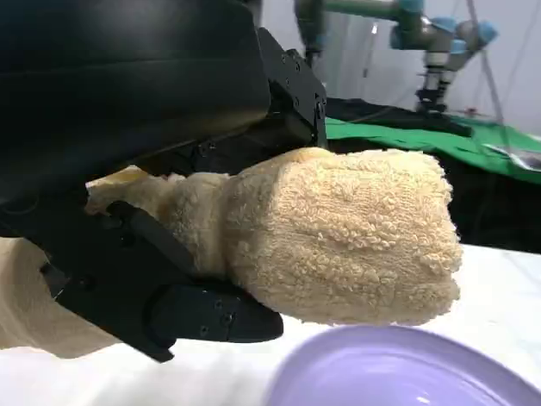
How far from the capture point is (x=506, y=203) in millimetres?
725

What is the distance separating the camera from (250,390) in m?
0.240

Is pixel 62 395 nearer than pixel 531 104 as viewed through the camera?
Yes

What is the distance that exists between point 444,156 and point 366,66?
1.043m

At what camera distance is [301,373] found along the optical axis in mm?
239

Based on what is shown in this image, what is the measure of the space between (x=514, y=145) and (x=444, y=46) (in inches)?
14.88

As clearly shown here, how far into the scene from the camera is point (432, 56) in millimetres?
1056

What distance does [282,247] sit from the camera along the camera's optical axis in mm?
97

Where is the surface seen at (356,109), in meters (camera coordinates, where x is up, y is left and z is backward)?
(0.285, -0.261, -1.030)

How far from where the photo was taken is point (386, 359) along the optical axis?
0.262 metres

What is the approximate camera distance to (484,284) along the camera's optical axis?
40.8 centimetres

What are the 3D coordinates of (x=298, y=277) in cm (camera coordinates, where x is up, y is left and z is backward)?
(-2.1, -0.8, -9.7)

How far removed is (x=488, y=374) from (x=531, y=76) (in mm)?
1839

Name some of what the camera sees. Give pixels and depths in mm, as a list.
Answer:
- towel [340,237]: 94 mm

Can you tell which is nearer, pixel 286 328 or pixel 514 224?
pixel 286 328

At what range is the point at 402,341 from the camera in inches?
10.57

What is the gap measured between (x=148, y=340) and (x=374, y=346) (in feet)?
0.745

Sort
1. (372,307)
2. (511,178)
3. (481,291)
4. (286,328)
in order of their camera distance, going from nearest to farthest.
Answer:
(372,307) < (286,328) < (481,291) < (511,178)
